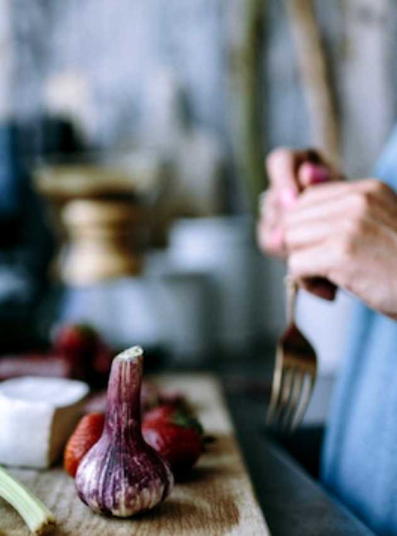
1. Based on this photo, what's the distance between the strawberry at (174, 437) and the garlic bulb at (123, 451)? Answer in a sentence.
Between the strawberry at (174, 437) and the garlic bulb at (123, 451), the distance is 6 cm.
2. Let me know the depth of the garlic bulb at (123, 451). Answer in a sentence.
The garlic bulb at (123, 451) is at a depth of 57 cm.
3. What depth does the camera see the blurred jar at (223, 272) at? Answer in a sentence.
The camera sees the blurred jar at (223, 272) at a depth of 125 cm.
